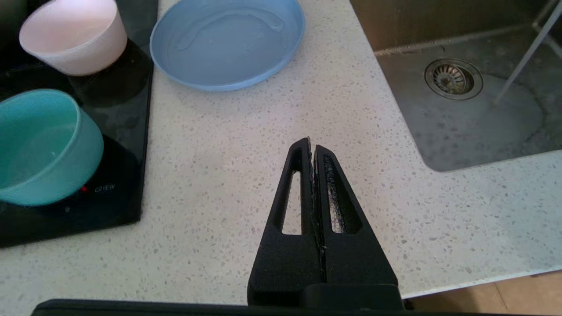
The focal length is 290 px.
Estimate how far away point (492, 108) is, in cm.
56.4
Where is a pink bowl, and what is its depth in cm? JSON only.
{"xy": [73, 35], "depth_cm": 39.8}
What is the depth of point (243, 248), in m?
0.27
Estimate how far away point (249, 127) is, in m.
0.33
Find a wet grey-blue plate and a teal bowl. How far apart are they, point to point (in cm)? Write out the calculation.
Wet grey-blue plate: at (225, 42), depth ≈ 39.6 cm
Teal bowl: at (51, 141), depth ≈ 32.8 cm
Gap in the image plane ≈ 23.7 cm
Depth gap = 39.6 − 32.8 = 6.8 cm
Distance = √(gap in the image plane² + depth gap²) = √(23.7² + 6.8²) = 24.7 cm
